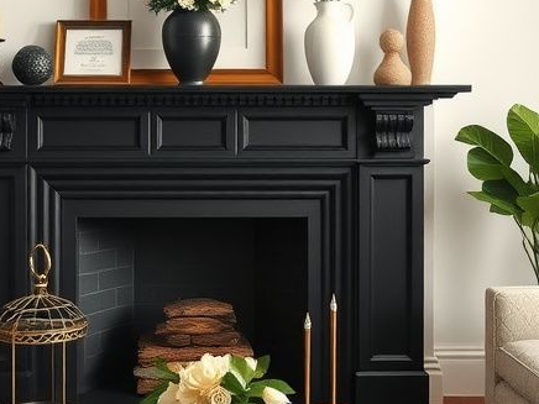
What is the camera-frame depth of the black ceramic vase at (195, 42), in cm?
425.0
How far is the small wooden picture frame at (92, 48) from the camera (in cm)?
440.2
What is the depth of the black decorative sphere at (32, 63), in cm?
430.1
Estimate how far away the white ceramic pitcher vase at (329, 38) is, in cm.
430.5
